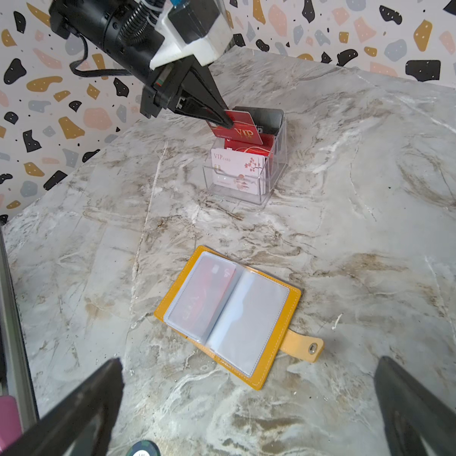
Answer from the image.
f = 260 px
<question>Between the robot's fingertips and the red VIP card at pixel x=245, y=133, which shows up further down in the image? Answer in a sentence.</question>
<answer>The robot's fingertips are further down in the image.</answer>
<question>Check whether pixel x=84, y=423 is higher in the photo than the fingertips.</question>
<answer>No.</answer>
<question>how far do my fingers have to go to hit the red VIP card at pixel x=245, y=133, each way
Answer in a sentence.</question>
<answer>In gripper coordinates, the offset from the fingertips to the red VIP card at pixel x=245, y=133 is 0.1 centimetres left, 3.2 centimetres up and 31.7 centimetres forward.</answer>
